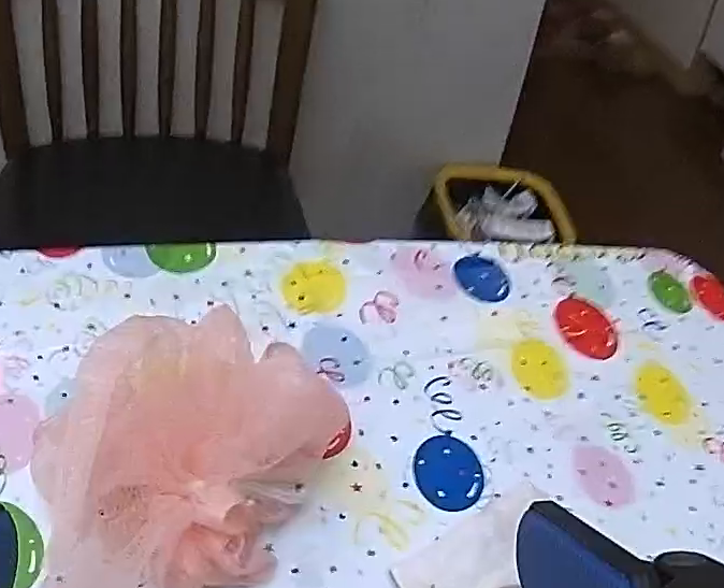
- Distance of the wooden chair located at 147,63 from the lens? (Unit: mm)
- 1059 millimeters
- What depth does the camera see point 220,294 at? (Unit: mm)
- 458 millimeters
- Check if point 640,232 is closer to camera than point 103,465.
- nope
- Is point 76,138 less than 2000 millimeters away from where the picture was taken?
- yep
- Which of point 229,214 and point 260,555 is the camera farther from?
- point 229,214
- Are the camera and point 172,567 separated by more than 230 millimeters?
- yep
